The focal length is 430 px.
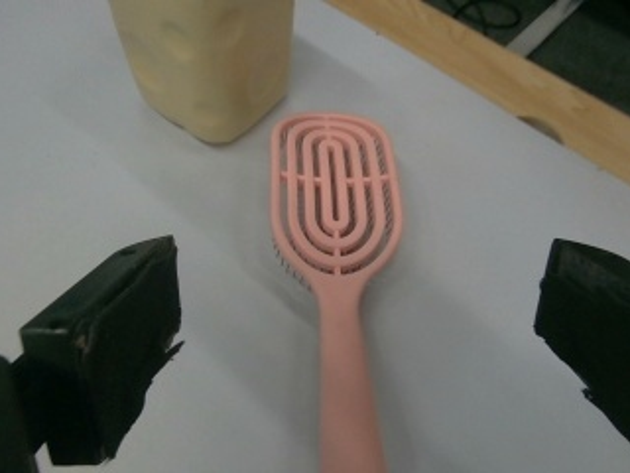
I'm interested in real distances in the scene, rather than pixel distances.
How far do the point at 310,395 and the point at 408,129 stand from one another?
194 mm

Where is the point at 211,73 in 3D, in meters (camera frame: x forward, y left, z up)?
(0.225, 0.054, 0.086)

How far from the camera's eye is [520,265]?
0.861 feet

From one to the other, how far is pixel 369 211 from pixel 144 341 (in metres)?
0.17

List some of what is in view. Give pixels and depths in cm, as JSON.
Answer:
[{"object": "pink brush", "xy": [337, 211], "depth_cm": 23.4}, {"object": "cream cup", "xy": [201, 60], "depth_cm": 21.6}]

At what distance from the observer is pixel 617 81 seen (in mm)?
1294

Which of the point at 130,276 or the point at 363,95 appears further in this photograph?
the point at 363,95

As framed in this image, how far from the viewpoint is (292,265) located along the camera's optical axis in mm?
218

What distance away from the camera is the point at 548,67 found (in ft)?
4.26

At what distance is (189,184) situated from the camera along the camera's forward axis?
0.27 meters

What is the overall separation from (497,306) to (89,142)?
273 mm

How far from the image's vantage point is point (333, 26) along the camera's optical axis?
35.2 centimetres

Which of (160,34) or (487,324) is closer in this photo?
(160,34)

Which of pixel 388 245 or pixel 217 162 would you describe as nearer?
pixel 388 245

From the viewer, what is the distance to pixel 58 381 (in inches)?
2.40

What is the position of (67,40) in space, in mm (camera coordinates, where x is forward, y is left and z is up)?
(318, 185, 147)

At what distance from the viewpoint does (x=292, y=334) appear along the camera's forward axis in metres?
0.23

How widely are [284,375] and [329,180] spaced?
4.21 inches
